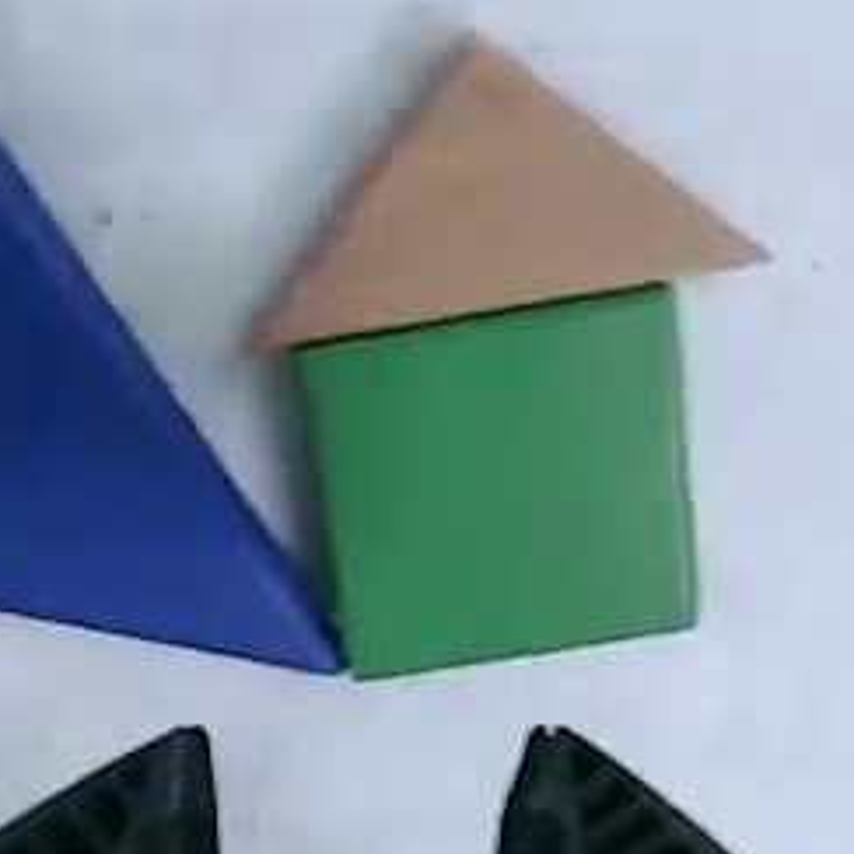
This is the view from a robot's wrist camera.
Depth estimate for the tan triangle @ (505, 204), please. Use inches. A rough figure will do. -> Its depth is about 6 inches.
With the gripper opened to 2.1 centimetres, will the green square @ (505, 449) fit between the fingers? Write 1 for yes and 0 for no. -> 0
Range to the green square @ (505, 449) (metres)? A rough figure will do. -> Roughly 0.15 metres.
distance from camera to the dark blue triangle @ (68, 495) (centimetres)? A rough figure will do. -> Roughly 15 centimetres from the viewpoint.
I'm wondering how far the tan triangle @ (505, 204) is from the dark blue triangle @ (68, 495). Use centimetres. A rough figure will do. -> 5 centimetres
